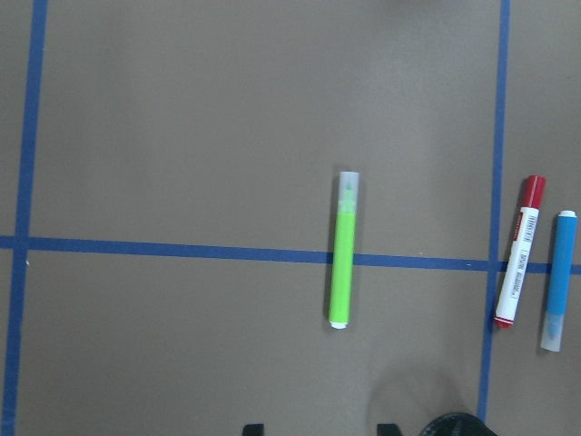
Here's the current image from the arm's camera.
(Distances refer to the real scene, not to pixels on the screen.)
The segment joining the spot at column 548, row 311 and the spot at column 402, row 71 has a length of 0.264 m.
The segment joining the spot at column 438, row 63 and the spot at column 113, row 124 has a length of 0.288 m.
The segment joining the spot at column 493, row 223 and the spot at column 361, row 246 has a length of 0.131 m.
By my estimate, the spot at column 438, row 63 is 0.384 m from the camera.
